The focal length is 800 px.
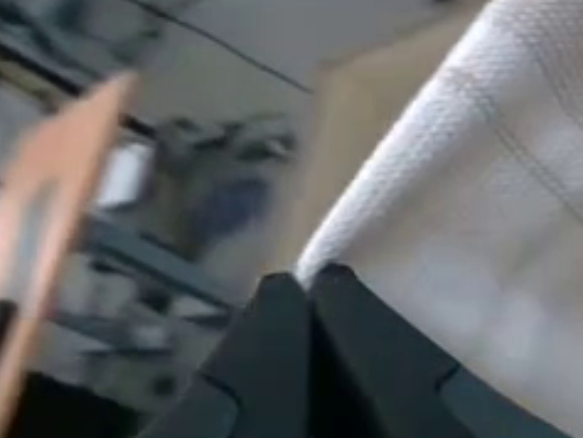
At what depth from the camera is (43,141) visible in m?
2.029

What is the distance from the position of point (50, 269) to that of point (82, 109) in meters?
0.507

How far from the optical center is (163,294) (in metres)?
2.496

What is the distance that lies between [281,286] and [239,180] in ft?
7.463

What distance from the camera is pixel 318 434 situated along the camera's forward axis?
0.091 meters

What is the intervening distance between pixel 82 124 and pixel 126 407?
912 mm

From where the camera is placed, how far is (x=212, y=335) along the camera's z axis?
2.217m

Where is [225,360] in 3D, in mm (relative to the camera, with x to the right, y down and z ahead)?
(-7, 14, 78)

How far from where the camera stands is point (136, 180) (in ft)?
8.329

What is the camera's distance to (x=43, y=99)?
2589 mm

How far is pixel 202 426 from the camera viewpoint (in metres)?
0.065

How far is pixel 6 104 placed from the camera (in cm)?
255.1

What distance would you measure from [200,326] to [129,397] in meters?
0.327

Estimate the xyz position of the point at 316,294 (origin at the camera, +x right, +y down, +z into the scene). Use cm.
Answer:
(0.3, 0.9, 10.1)

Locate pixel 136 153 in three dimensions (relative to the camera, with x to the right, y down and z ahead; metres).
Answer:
(-0.519, -0.217, 2.607)

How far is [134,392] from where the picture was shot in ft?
7.766

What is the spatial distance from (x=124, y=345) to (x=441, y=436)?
2549 millimetres
